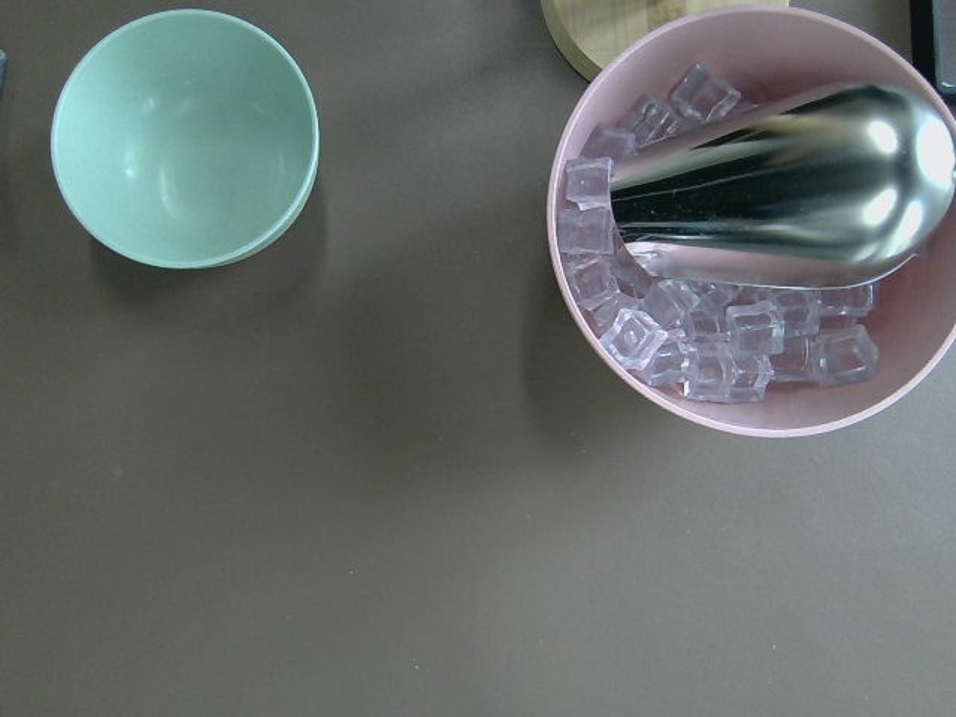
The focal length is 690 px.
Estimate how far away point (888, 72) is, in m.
0.320
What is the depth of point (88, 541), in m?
0.385
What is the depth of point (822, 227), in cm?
30.1
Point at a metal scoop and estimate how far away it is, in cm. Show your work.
Location: (822, 187)
Endpoints: (763, 107), (814, 285)
Size in pixels = √((814 − 763)² + (285 − 107)²) = 185 px
True size ≈ 8.5 cm
Distance from the camera = focal length × true size ÷ size in pixels = 690 × 8.5 ÷ 185 = 31.7 cm
